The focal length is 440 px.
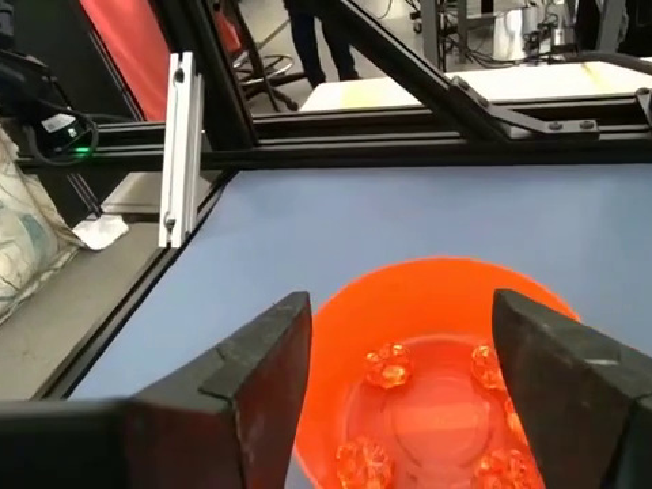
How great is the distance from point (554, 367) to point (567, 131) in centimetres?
28.3

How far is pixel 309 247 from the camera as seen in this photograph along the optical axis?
1.035 ft

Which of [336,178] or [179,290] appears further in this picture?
[336,178]

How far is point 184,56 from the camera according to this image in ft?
1.213

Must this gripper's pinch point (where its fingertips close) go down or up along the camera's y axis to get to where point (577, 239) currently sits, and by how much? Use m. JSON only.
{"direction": "up", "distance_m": 0.021}

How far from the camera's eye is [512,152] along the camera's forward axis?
327mm

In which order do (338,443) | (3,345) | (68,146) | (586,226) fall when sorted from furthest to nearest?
1. (3,345)
2. (68,146)
3. (586,226)
4. (338,443)

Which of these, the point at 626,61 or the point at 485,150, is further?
the point at 626,61

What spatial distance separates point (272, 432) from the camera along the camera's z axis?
7.6 cm

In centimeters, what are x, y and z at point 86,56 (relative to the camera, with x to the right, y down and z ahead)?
(-106.0, -83.7, 202.5)

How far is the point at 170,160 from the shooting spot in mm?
368

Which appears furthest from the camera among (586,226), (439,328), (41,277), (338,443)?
(41,277)

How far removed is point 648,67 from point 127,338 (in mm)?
436

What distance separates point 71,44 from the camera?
77.25 inches

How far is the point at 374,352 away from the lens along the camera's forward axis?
21.6cm

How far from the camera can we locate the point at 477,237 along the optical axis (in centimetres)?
28.0

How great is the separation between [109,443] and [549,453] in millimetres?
75

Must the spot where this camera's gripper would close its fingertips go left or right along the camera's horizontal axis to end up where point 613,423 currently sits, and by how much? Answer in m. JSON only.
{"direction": "right", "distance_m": 0.023}

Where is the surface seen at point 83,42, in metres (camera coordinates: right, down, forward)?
(-1.064, -0.890, 2.010)

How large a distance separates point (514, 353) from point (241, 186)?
0.347 metres

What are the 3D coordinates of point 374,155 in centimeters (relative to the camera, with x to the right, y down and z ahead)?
(4.2, -7.6, 37.3)

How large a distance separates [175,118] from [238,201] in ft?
0.275

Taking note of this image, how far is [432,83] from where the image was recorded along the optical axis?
0.314m

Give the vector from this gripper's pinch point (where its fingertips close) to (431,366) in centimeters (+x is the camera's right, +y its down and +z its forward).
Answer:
(3.2, 4.0, 10.1)

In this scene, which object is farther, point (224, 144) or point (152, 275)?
point (224, 144)

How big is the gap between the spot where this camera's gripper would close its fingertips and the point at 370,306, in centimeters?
10.6

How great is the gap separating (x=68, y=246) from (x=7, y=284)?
0.252m
